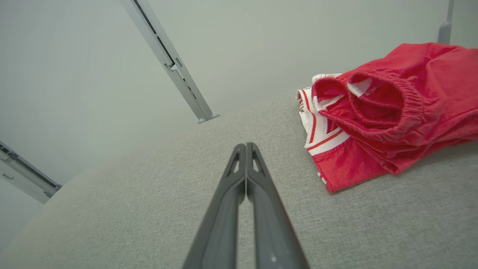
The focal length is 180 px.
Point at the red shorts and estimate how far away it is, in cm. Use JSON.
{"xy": [429, 74], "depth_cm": 16.6}
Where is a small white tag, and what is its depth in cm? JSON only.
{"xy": [359, 88], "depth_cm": 19.0}
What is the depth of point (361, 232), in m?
0.15
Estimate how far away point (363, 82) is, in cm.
18.5
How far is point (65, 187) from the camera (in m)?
0.55
